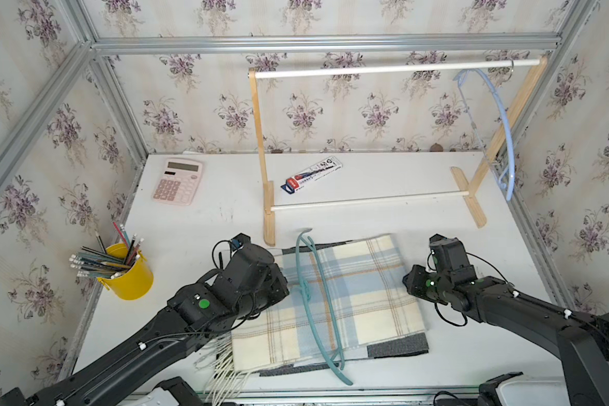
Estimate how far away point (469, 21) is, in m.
0.960
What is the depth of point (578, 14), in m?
0.900
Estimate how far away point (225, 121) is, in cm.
117.9
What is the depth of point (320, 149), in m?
1.266
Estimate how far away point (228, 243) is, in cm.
70.7
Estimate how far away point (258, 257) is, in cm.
59.6
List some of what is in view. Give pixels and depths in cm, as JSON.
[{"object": "pink calculator", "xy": [177, 182], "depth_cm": 113.1}, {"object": "yellow pencil cup", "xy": [135, 284], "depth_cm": 86.8}]
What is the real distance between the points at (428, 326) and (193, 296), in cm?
56.5
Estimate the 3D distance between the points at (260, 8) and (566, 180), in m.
0.908
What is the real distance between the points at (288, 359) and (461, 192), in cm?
68.8
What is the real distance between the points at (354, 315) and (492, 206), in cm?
54.0
